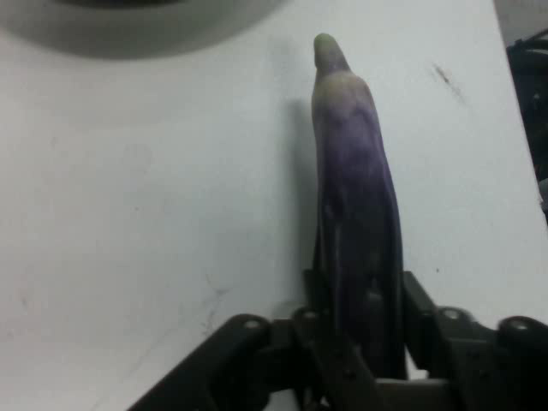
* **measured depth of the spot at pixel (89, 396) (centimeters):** 21.6
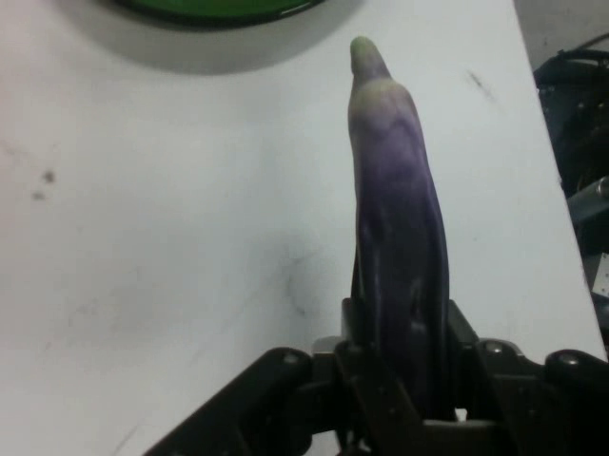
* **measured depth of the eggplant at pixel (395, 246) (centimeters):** 15.3
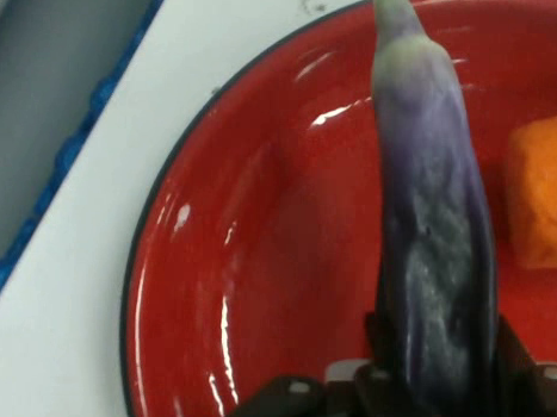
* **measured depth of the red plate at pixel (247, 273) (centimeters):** 28.0
